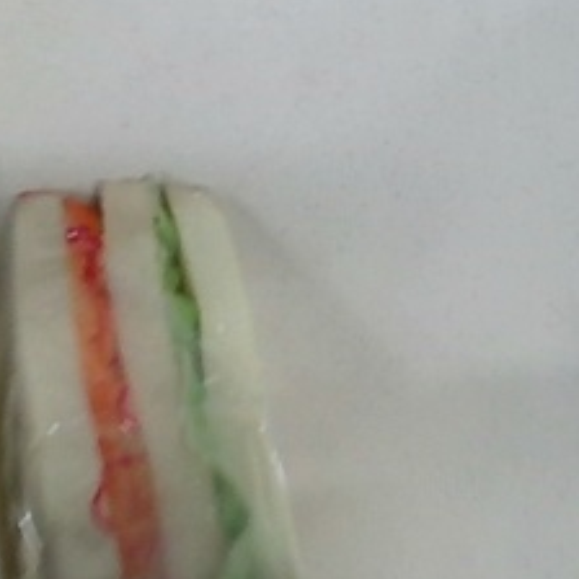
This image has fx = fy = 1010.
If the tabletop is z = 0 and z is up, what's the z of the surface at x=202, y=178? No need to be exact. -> 0 centimeters.
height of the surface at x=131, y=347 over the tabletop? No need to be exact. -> 4 centimeters.
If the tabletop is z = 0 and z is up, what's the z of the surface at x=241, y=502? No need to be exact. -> 7 centimeters.
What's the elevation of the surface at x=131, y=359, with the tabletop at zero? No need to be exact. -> 5 centimeters.
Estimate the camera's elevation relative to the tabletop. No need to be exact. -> 24 centimeters.
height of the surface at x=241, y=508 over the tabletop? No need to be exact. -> 7 centimeters.
